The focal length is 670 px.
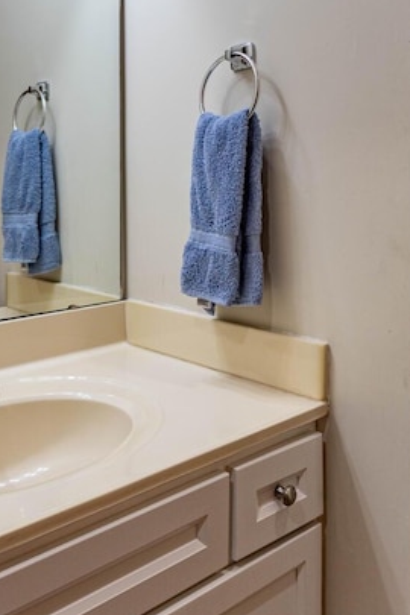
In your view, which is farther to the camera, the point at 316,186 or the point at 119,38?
the point at 119,38

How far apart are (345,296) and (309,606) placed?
535 millimetres

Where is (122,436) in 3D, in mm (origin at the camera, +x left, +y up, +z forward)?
(147, -215, 1211)

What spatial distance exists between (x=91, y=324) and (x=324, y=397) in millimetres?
580

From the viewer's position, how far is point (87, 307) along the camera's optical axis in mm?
1548

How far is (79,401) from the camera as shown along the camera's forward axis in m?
1.28

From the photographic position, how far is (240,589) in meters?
1.11

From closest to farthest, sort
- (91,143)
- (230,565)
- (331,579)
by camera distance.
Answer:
(230,565), (331,579), (91,143)

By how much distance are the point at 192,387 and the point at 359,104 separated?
1.98ft

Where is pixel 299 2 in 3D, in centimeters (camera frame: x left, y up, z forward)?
(-17, 55, 115)

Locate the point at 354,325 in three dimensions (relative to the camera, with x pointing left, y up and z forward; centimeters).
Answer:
(-25, -2, 119)

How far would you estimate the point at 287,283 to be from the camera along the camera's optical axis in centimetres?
127

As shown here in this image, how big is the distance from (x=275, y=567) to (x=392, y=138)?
72 centimetres

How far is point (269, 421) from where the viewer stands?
3.75ft

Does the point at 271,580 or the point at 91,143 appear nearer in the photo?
the point at 271,580

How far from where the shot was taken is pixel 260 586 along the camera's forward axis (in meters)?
1.15

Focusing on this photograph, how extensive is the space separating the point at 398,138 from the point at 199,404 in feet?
1.85

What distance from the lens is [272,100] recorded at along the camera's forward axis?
123cm

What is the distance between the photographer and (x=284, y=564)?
1.19 meters

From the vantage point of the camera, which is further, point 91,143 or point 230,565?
point 91,143

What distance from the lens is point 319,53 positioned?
1.14 metres

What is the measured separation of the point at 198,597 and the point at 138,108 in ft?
3.29

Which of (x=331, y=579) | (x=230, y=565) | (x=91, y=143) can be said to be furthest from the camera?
(x=91, y=143)
